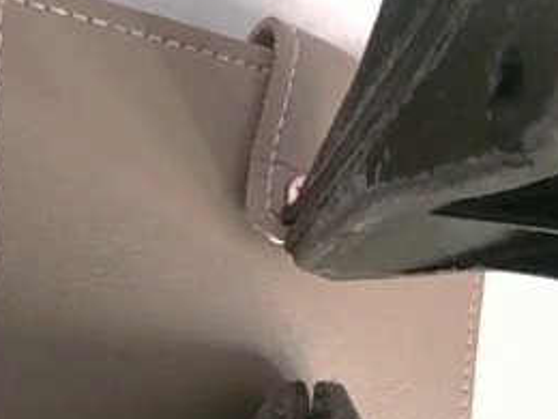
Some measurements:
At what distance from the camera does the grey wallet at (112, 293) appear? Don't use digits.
thirteen centimetres

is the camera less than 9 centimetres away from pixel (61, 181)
no

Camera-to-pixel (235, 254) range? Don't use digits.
fourteen centimetres

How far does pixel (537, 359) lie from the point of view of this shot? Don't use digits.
twenty-two centimetres

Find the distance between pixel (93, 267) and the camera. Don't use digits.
thirteen centimetres

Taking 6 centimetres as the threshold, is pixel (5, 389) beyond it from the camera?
yes

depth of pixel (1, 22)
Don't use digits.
twelve centimetres

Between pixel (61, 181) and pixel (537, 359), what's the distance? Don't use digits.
fourteen centimetres

